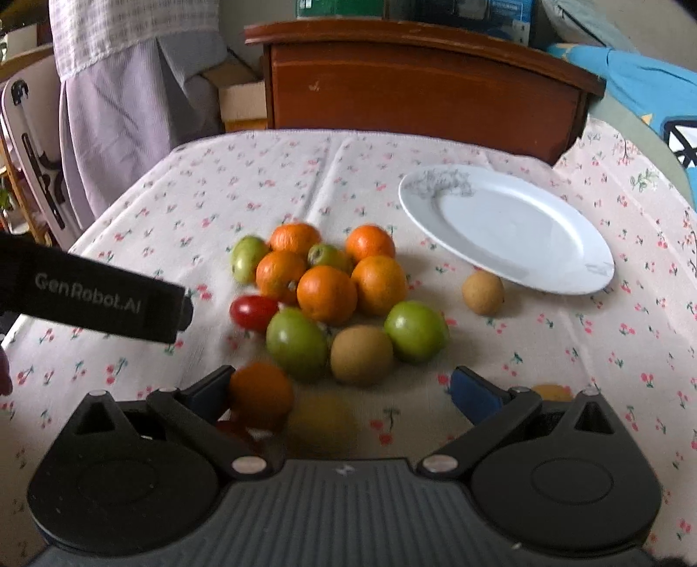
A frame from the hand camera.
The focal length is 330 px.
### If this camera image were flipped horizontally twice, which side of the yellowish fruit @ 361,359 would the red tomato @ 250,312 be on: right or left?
left

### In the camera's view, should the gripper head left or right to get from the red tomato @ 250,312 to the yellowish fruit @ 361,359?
right

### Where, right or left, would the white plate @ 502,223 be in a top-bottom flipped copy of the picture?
right

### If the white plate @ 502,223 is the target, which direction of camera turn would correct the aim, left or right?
right

